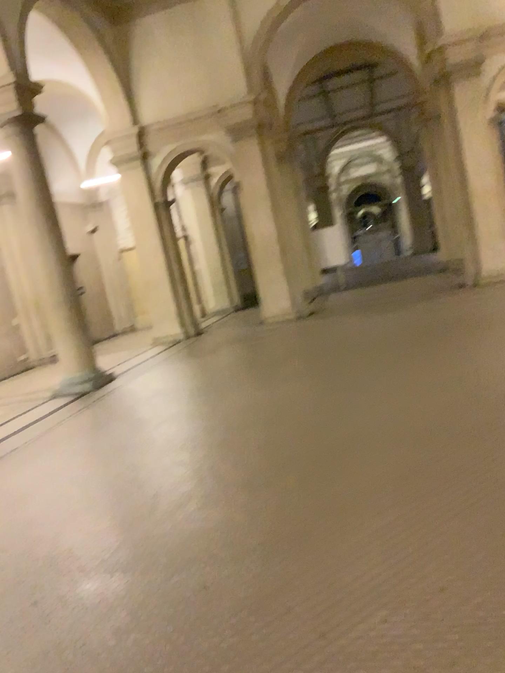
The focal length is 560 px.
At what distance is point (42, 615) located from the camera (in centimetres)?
270

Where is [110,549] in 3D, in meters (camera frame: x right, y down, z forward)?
(-0.81, 1.27, 3.22)

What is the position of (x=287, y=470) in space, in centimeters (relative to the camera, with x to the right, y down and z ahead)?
(24, 97, 385)

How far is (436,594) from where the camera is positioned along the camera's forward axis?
2244mm

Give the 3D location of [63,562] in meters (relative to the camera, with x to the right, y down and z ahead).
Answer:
(-1.07, 1.33, 3.19)

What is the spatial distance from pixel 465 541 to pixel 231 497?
152cm

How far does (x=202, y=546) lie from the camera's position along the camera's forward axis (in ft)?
9.94

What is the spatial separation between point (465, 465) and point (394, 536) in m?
0.88

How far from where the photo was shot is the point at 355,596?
7.65 ft

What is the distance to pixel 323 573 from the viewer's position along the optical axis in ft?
8.36

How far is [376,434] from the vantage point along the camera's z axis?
4188mm

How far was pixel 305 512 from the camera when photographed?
3182 millimetres

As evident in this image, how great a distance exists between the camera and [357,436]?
4.21m

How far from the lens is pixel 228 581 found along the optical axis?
264cm

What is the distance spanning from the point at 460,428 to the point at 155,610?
2.43 m
